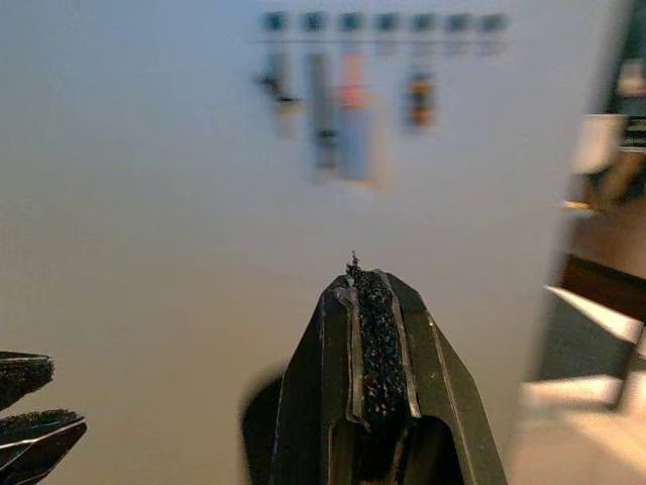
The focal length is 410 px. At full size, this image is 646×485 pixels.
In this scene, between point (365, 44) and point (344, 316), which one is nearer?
point (344, 316)

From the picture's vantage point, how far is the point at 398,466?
6.9 centimetres

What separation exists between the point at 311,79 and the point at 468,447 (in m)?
0.428

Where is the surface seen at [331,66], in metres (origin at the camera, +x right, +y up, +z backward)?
(0.009, 0.184, -0.438)

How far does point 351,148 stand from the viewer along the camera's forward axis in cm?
46.3

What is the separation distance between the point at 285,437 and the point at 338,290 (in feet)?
0.111

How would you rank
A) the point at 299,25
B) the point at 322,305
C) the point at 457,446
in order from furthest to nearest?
the point at 299,25 > the point at 322,305 > the point at 457,446

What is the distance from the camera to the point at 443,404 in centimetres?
6.9

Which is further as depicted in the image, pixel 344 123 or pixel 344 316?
pixel 344 123

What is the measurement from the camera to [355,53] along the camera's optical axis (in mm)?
437

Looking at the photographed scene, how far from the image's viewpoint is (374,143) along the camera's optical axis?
46.3 centimetres

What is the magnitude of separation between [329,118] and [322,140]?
2.5 centimetres

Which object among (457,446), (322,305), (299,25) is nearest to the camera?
(457,446)

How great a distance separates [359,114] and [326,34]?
0.089 meters

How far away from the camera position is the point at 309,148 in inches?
18.15

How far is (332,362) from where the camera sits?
0.074 metres

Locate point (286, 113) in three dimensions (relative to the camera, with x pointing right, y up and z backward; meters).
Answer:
(-0.041, 0.136, -0.450)

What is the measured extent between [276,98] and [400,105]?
0.138 meters

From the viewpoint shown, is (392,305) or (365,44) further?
(365,44)

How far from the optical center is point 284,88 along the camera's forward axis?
0.442 metres

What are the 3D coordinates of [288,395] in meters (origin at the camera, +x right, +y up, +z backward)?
(-0.006, -0.028, -0.074)

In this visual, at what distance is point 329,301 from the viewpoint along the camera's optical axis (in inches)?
3.48
